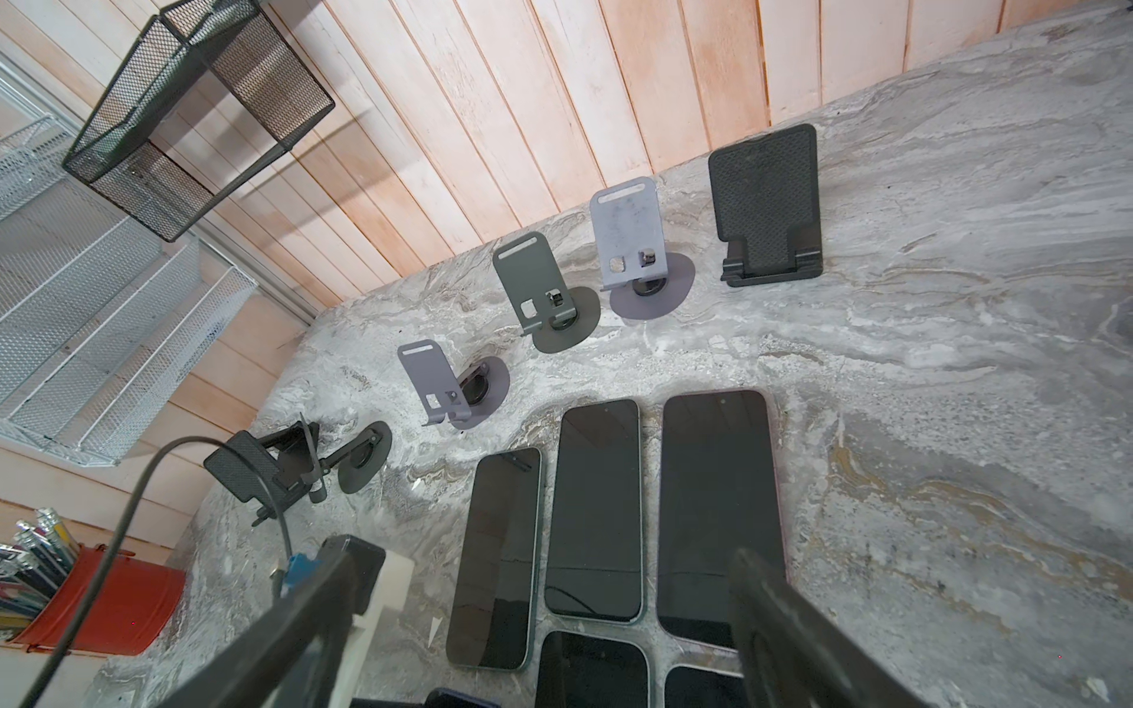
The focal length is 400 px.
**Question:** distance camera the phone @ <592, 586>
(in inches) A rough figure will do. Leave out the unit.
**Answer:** 11

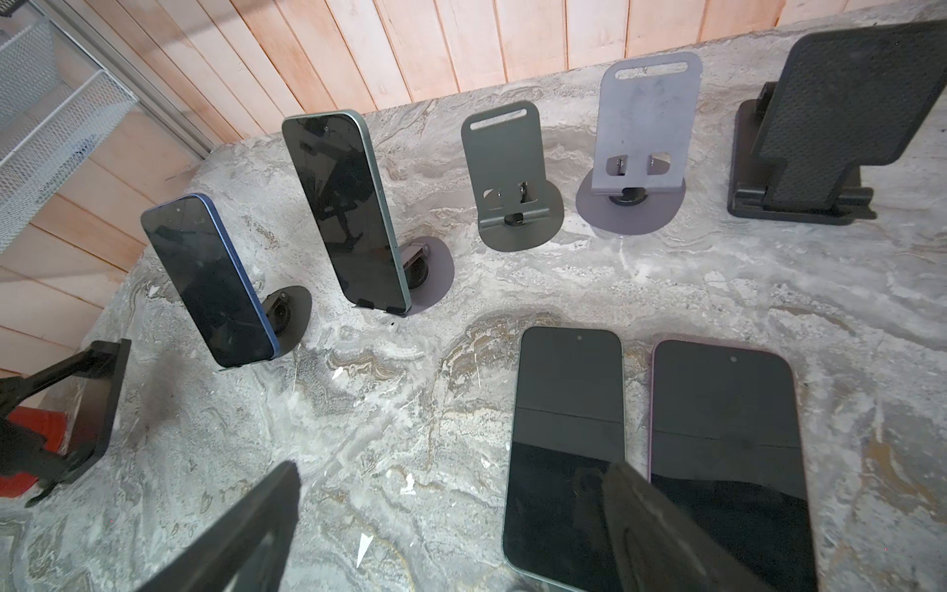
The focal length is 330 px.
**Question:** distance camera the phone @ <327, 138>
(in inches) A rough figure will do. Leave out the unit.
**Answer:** 9

